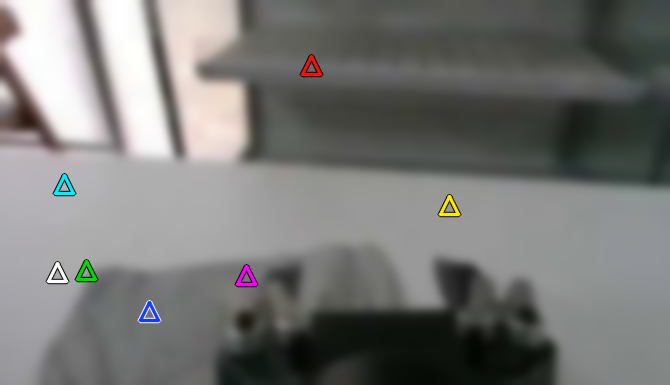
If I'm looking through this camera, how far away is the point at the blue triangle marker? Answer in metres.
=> 0.235 meters
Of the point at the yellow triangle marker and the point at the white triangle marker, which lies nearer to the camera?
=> the point at the white triangle marker
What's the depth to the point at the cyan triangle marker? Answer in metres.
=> 0.354 meters
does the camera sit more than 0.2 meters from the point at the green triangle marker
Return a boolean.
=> true
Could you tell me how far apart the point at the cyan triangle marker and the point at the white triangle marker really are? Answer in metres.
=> 0.116 meters
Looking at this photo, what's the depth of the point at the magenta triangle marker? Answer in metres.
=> 0.257 meters
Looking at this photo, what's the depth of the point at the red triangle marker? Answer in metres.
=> 0.875 meters
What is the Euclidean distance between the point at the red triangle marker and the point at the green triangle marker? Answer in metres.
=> 0.689 meters
